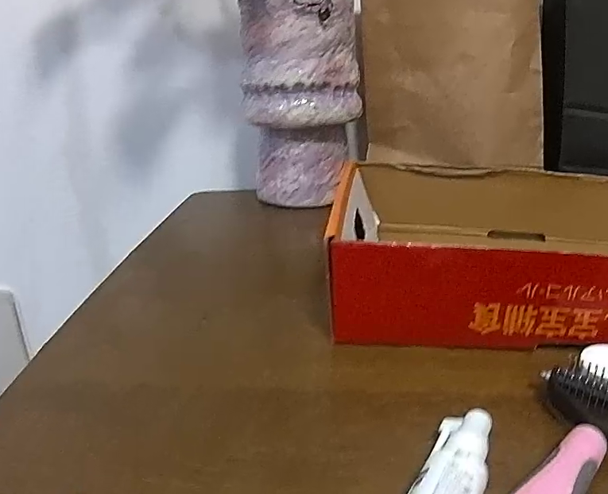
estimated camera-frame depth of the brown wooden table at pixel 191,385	0.335 m.
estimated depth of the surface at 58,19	0.727 m.
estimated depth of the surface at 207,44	0.723 m.
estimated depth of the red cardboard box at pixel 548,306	0.340 m.
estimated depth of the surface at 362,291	0.354 m.
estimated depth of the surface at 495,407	0.301 m.
